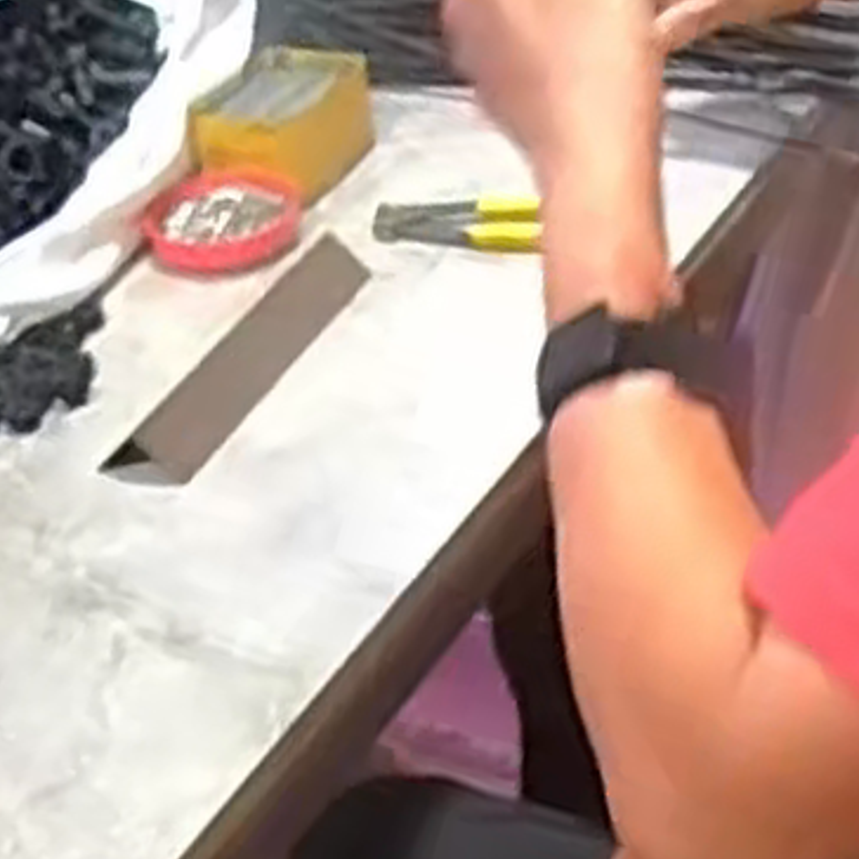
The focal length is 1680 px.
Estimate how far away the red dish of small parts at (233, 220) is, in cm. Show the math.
Edge pixels: (144, 226), (303, 226)
Physical size ≈ 9.7 cm
Apparent size = 303 - 144 = 159 px
Depth = focal length × physical size / apparent size = 1680 × 9.7 / 159 = 102.5 cm
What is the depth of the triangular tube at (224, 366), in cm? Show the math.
Edge pixels: (352, 253), (136, 484)
Physical size ≈ 17.1 cm
Apparent size = √((352 - 136)² + (484 - 253)²) = 316 px
Depth = focal length × physical size / apparent size = 1680 × 17.1 / 316 = 90.9 cm
